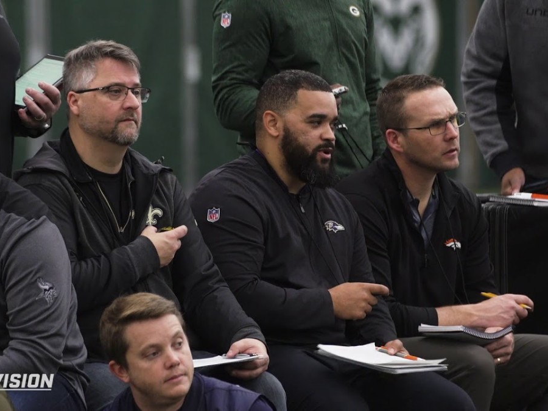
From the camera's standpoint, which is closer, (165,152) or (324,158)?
(324,158)

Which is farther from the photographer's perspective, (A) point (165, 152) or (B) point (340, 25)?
(A) point (165, 152)

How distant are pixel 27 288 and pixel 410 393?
2.12m

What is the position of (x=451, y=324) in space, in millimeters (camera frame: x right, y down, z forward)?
(748, 501, 9709)

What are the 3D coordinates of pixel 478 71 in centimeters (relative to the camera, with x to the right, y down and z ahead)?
(106, -70, 1199)

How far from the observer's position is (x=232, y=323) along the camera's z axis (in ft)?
27.7

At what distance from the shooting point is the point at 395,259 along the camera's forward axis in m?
10.0

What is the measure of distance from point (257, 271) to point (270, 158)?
752 mm

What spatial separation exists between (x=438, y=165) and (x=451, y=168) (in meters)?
0.12

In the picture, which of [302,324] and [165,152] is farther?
[165,152]

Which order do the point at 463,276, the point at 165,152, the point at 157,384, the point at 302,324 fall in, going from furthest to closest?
the point at 165,152 → the point at 463,276 → the point at 302,324 → the point at 157,384

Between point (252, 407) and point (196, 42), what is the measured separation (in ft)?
48.0

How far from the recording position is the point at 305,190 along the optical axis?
960 cm

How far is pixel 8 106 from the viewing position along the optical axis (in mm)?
8555

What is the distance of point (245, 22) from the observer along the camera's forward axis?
33.5ft

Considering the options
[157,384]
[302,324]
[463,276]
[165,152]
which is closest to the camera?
[157,384]

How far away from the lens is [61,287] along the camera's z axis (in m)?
7.21

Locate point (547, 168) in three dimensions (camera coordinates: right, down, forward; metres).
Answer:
(1.36, -0.18, 11.46)

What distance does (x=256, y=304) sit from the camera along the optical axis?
28.9ft

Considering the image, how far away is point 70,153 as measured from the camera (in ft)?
27.7

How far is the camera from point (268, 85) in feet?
31.9

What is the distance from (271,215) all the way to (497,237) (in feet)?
7.42

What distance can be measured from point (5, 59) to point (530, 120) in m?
3.80
